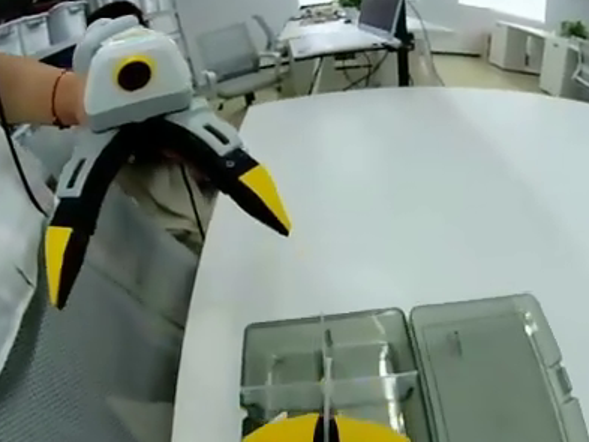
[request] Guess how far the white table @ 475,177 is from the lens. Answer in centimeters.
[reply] 38.6 cm
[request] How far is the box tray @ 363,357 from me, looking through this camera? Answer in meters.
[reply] 0.228 m
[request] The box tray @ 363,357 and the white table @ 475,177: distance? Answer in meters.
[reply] 0.305 m
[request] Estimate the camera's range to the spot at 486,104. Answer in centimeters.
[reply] 58.9 cm
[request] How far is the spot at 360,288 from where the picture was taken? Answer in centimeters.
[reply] 28.4 cm
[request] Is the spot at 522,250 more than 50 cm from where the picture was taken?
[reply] nope
